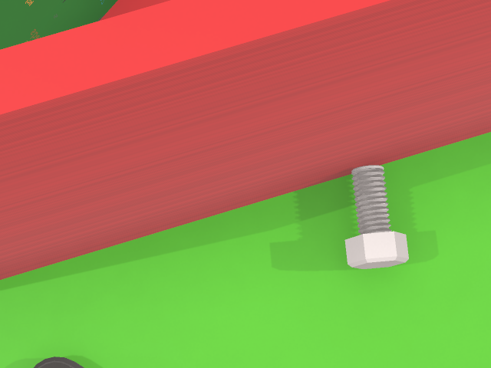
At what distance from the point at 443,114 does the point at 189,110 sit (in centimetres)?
11.6

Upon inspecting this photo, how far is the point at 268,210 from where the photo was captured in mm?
384

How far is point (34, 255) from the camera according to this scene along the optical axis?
357 millimetres

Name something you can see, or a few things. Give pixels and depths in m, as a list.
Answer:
- bolt (374,224): 0.368 m

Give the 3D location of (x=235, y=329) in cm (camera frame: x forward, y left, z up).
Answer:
(37.5, 0.4, -5.2)

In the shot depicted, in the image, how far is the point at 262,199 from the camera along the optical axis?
0.383m

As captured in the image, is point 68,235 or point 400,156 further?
point 400,156

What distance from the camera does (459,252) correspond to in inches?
14.94

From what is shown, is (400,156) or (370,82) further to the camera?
(400,156)

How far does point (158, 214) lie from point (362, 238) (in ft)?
0.231

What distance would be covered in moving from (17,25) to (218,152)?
0.292 feet

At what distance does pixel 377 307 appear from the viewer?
376 mm

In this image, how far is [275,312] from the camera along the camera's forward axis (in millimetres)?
376

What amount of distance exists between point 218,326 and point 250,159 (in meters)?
0.082

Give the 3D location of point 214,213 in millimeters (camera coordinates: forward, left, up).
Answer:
(380, 11, -11)

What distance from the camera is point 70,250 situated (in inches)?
14.44

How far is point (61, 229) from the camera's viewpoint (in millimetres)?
332

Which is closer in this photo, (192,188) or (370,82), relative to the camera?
(370,82)
